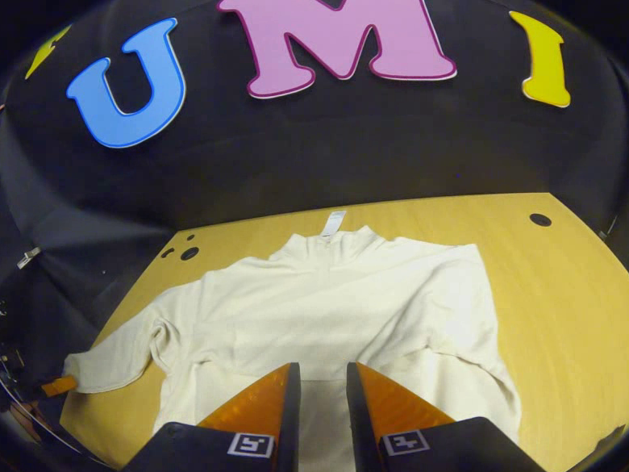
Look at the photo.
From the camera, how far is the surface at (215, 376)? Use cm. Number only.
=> 28.5
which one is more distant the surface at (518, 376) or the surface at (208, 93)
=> surface at (208, 93)
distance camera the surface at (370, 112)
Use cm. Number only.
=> 42.3
